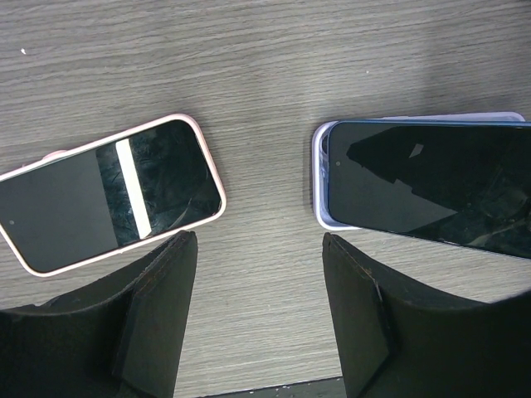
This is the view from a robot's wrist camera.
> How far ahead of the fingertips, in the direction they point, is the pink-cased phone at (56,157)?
Roughly 7.3 centimetres
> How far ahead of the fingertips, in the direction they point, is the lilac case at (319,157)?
Roughly 8.6 centimetres
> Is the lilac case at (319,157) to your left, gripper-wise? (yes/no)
No
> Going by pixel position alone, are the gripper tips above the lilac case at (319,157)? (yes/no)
No
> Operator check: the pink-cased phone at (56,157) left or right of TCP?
Left
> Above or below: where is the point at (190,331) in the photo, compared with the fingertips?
Below
